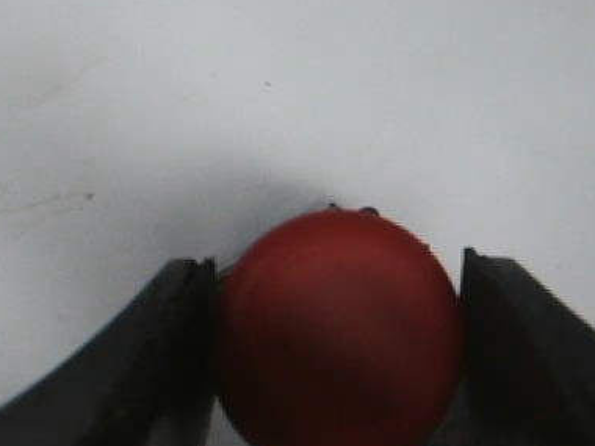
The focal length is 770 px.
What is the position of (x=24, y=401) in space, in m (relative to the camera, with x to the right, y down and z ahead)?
(-0.028, 0.018, 0.082)

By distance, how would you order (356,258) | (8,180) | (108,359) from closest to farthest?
(108,359), (356,258), (8,180)

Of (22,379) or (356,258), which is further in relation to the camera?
(22,379)

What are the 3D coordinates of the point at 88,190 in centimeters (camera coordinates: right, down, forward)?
(-4.9, -0.8, 18.3)

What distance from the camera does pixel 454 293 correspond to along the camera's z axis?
0.395 ft

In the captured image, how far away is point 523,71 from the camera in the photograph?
19.8 centimetres

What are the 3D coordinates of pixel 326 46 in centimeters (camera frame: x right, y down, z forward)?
(0.7, -4.5, 19.1)

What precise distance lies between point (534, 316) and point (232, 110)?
0.108m

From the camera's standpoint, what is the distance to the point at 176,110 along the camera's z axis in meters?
0.186

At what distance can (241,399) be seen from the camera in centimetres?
11.5

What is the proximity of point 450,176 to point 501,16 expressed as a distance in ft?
0.149

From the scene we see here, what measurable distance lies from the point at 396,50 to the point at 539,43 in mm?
39

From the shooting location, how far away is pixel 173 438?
10.0 cm

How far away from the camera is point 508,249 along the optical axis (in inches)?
7.78

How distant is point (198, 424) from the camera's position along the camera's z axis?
0.376ft

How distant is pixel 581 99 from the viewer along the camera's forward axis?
200 millimetres

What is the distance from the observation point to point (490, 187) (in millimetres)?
197

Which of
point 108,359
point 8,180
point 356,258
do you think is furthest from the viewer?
point 8,180

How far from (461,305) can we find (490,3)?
0.106 metres

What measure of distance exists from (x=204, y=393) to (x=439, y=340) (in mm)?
35

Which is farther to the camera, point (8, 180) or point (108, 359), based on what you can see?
point (8, 180)

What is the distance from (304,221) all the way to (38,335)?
91 mm

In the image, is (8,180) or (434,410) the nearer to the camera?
(434,410)
